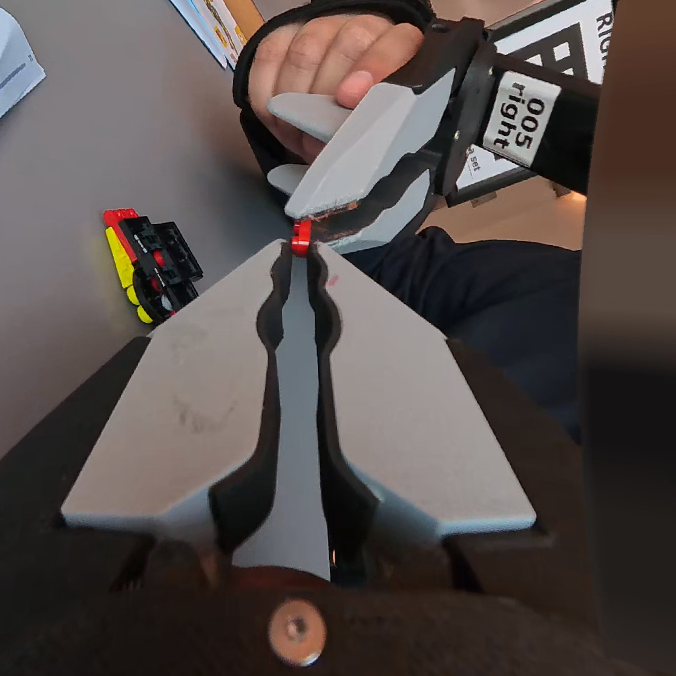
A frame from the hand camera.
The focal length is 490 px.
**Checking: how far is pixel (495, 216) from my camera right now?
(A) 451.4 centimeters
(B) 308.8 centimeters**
(A) 451.4 centimeters

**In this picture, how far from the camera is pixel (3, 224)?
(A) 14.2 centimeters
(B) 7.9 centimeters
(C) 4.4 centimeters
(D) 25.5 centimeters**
(A) 14.2 centimeters

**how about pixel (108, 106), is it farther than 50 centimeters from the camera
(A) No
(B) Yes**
(A) No

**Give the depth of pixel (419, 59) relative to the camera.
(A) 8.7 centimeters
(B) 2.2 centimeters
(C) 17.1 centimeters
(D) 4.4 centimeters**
(C) 17.1 centimeters

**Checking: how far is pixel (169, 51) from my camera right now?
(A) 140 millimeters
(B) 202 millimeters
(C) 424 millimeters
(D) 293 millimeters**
(D) 293 millimeters

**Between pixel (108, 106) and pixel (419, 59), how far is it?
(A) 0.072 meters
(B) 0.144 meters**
(B) 0.144 meters

